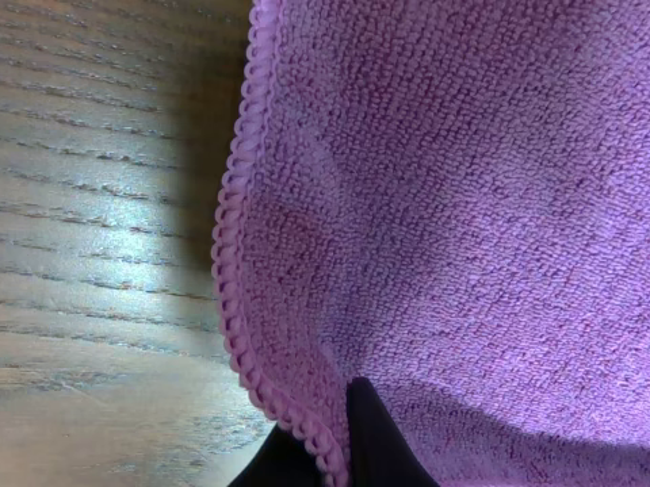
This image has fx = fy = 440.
**Question:** Depth to the spot at pixel (463, 127), please.
(A) 0.176 meters (B) 0.089 meters
**Answer:** (B)

**Question:** How far would I have to move to get from the spot at pixel (324, 150) to the spot at pixel (463, 127) in a straight line?
(A) 0.029 meters (B) 0.061 meters
**Answer:** (A)

**Question:** Between the spot at pixel (550, 273) and the spot at pixel (293, 269), how far is it?
(A) 0.061 meters (B) 0.293 meters (C) 0.174 meters (D) 0.103 meters
**Answer:** (A)

